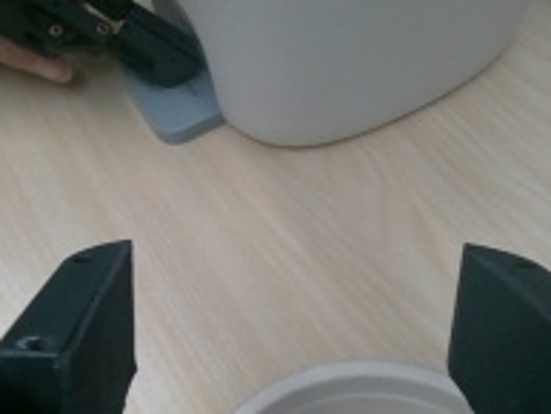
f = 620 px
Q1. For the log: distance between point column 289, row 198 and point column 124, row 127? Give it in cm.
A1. 9.9 centimeters

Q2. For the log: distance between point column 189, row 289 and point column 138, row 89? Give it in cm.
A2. 11.5 centimeters

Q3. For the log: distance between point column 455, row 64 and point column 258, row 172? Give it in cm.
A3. 10.7 centimeters

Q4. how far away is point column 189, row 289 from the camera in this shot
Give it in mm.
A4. 273 millimeters

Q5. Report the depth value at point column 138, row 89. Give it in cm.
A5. 32.4 centimeters

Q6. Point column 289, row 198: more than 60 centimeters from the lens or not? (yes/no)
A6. No

